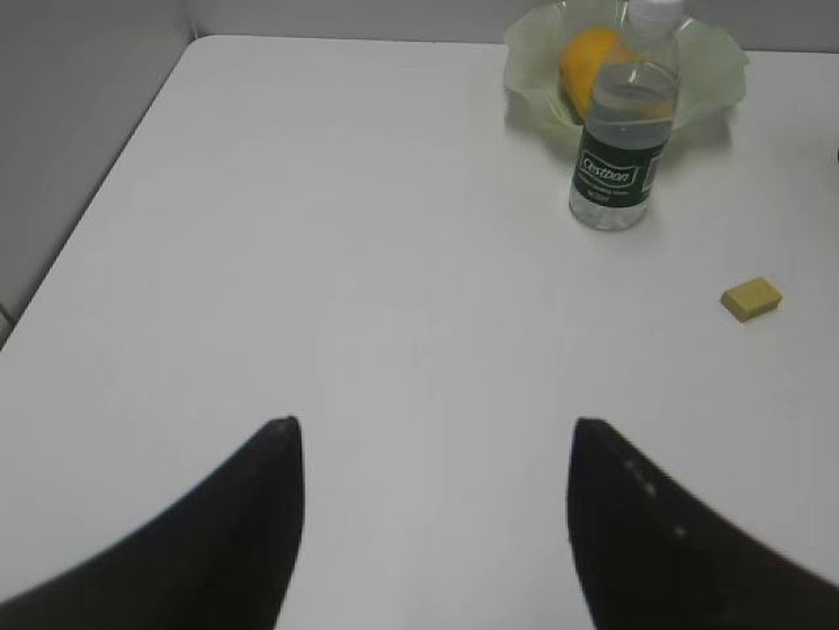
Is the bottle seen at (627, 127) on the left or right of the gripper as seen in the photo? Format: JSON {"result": "right"}
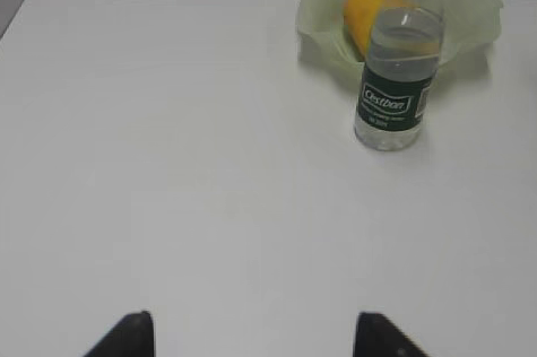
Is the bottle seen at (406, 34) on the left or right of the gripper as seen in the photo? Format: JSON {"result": "right"}
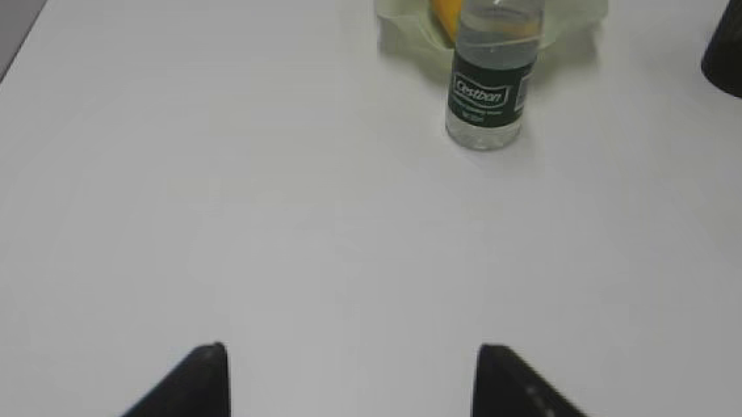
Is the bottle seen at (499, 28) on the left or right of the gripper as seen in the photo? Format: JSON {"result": "right"}
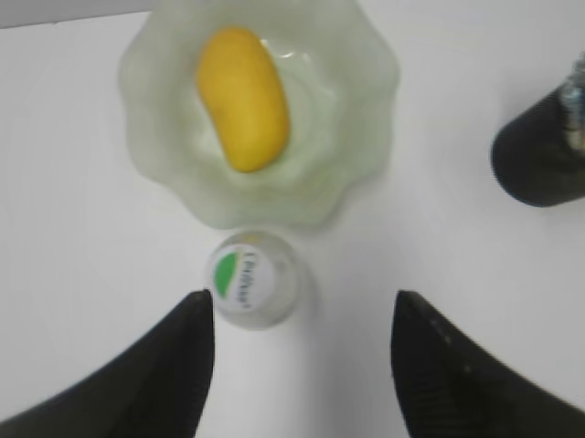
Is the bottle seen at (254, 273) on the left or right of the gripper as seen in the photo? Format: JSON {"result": "left"}
